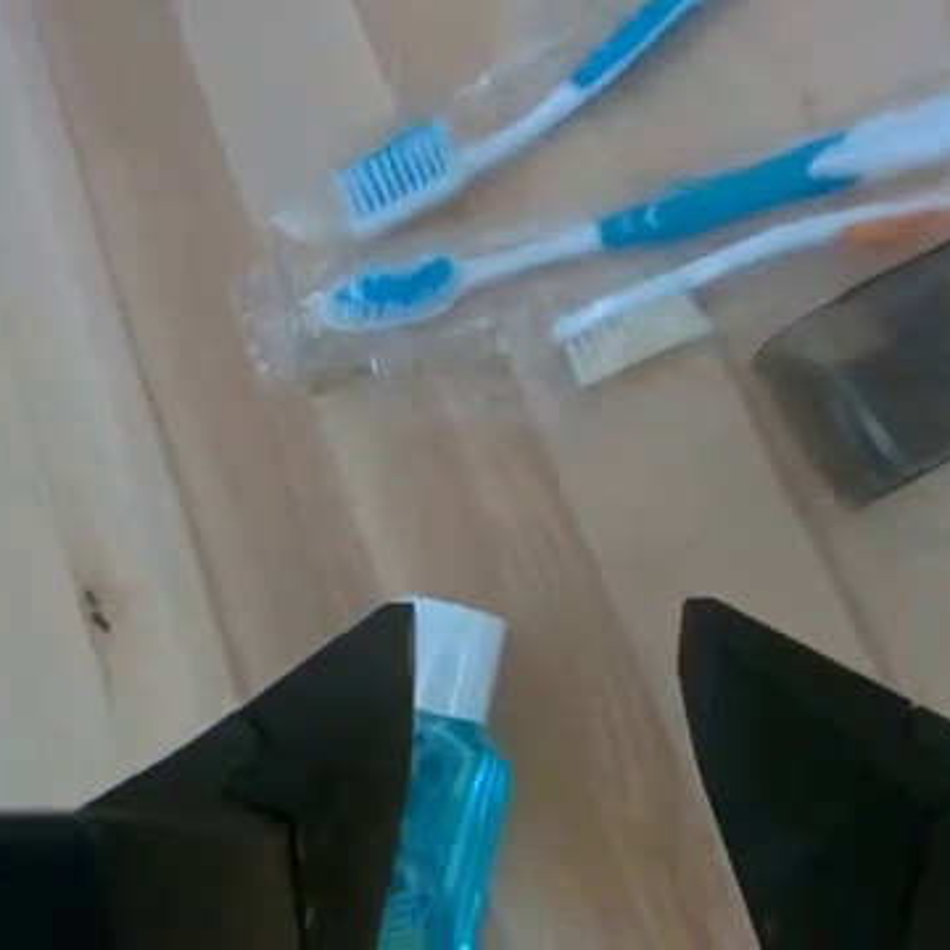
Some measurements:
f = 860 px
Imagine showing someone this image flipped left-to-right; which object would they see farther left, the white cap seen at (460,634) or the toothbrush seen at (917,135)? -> the toothbrush
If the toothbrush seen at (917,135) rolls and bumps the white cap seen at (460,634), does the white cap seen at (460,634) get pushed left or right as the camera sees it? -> left
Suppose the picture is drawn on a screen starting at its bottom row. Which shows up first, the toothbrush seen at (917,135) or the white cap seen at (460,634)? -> the white cap
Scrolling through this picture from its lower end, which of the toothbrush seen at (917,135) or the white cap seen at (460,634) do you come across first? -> the white cap
